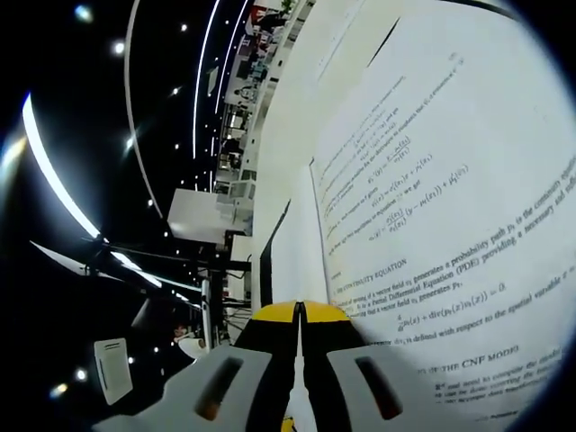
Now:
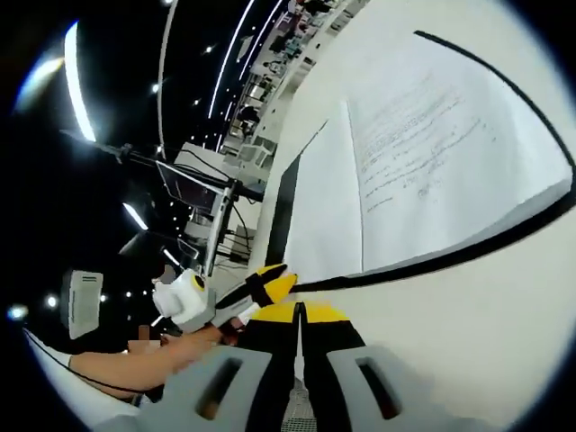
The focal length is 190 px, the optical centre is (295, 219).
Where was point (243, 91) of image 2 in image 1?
[222, 123]
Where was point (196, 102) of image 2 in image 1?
[177, 146]
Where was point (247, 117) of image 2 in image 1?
[231, 150]
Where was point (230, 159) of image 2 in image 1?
[223, 198]
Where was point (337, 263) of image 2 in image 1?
out of view
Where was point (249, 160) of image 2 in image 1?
[242, 195]
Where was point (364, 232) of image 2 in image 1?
out of view
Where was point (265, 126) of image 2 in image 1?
[249, 159]
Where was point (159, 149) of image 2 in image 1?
[151, 202]
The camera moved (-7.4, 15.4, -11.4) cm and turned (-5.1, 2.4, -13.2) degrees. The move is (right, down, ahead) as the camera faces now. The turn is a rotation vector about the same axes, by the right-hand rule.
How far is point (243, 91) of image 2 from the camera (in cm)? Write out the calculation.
Match in image 1: (222, 123)
Lens distortion: too large to triangulate
Depth by eye ≈ 478.5 cm
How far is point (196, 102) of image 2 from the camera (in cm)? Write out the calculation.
Match in image 1: (177, 146)
Lens distortion: too large to triangulate
Depth by eye ≈ 371.8 cm
